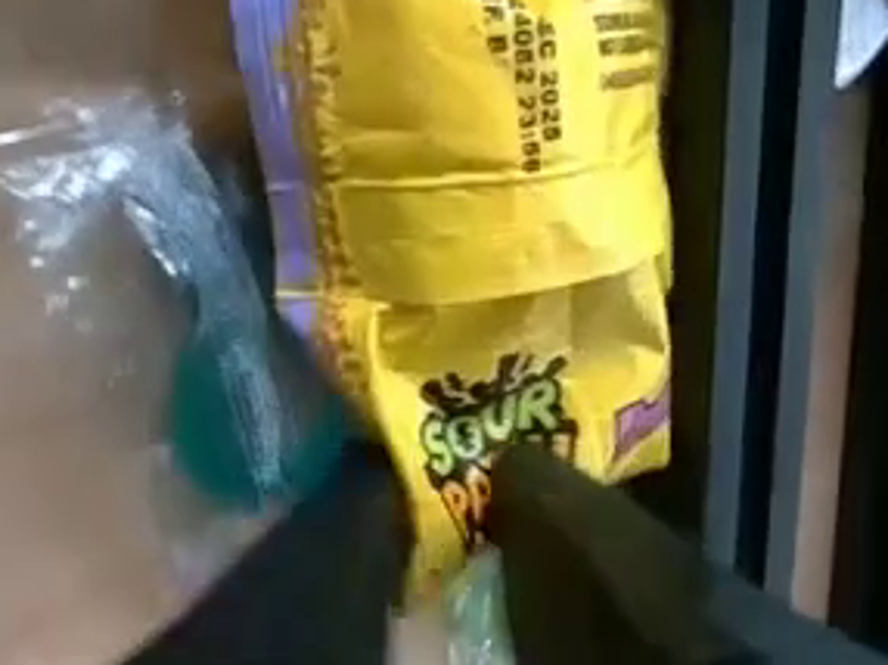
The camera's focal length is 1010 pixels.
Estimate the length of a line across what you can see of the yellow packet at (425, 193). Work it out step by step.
Actual span: about 4.4 cm
Edge pixels: (271, 206), (667, 173)
Span in pixels = sqrt((667 - 271)^2 + (206 - 173)^2) = 397 px
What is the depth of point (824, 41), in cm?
12.9
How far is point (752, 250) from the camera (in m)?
0.13
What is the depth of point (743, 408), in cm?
13.7
